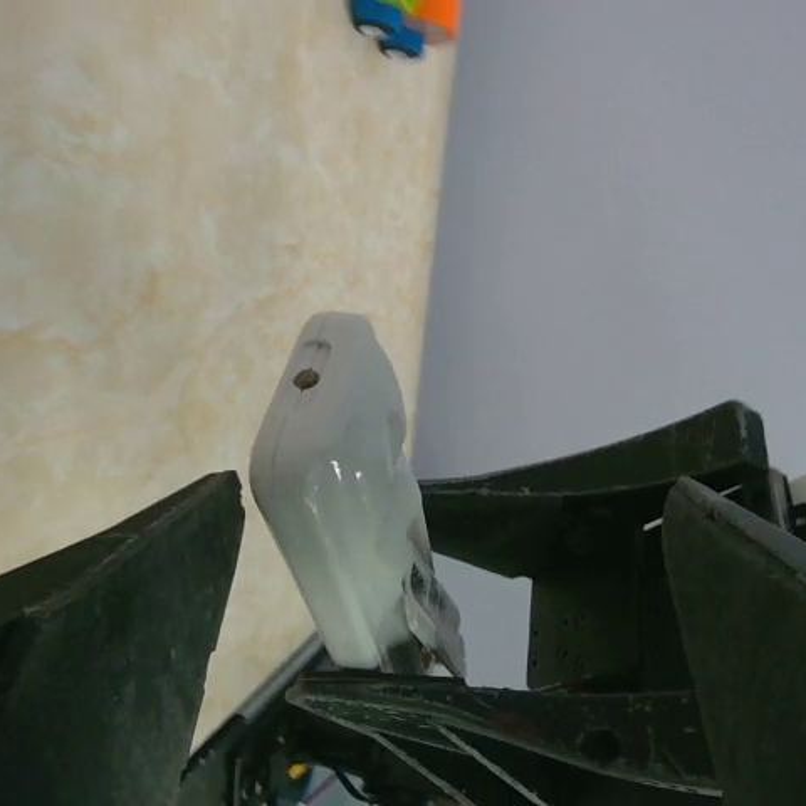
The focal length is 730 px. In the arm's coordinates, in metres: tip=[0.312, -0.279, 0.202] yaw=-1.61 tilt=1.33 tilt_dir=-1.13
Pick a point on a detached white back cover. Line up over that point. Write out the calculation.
Detached white back cover: pixel (331, 477)
Spot straight below the gripper: (381, 488)
Offset right in the image ≈ -0.015 m
Offset up in the image ≈ 0.010 m
Image right, in the arm's axes = (cos(yaw), sin(yaw)) = (cos(-1.61), sin(-1.61)) = (-0.039, -0.999)
Image up, in the arm's axes = (-sin(yaw), cos(yaw)) = (0.999, -0.039)
Move = offset right × image right + offset up × image up = -0.015 × (-0.039, -0.999) + 0.010 × (0.999, -0.039) = (0.011, 0.015) m
Goal = tip + move = (0.312, -0.279) + (0.011, 0.015) = (0.323, -0.264) m
Distance to move = √(0.011² + 0.015²) = 0.019 m
Lined up already (within 0.02 m)? 0.019 < 0.02, so yes
